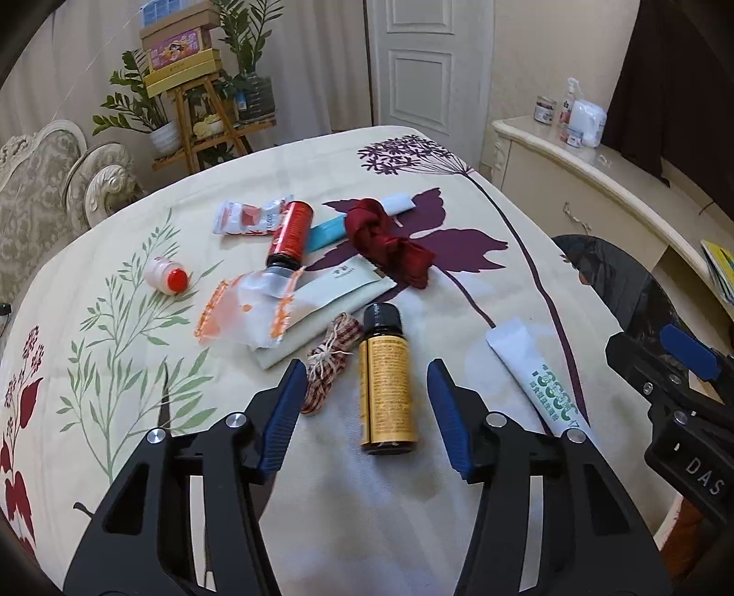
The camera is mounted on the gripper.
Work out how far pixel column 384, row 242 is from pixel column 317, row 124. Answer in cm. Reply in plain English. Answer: From pixel column 384, row 242 to pixel column 317, row 124 it is 198.5 centimeters.
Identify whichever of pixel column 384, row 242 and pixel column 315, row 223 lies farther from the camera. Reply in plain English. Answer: When pixel column 384, row 242 and pixel column 315, row 223 are compared by camera distance, the farther is pixel column 315, row 223.
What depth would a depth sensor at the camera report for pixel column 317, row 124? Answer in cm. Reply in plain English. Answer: Pixel column 317, row 124 is at a depth of 172.1 centimeters.
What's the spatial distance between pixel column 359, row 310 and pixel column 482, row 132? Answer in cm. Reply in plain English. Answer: A straight line from pixel column 359, row 310 to pixel column 482, row 132 would be 156.0 centimeters long.
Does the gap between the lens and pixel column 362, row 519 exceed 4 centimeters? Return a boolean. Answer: true
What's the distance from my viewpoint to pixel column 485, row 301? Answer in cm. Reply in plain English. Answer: As far as I can tell, pixel column 485, row 301 is 15.6 centimeters from the camera.
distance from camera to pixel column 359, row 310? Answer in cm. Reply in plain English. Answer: Pixel column 359, row 310 appears at a camera distance of 16.0 centimeters.
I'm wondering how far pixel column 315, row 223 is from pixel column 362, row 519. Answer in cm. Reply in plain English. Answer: The segment joining pixel column 362, row 519 and pixel column 315, row 223 has a length of 20.0 centimeters.
